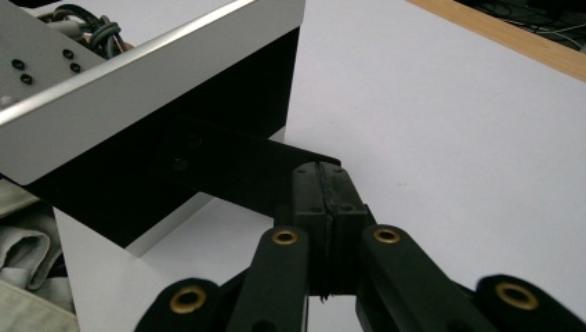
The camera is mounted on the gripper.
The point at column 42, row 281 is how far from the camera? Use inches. 12.2 inches
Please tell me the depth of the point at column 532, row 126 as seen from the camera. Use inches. 11.5 inches
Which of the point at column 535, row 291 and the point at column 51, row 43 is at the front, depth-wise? the point at column 535, row 291
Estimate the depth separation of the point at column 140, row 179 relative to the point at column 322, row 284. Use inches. 3.4 inches
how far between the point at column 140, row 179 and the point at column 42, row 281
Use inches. 9.9 inches
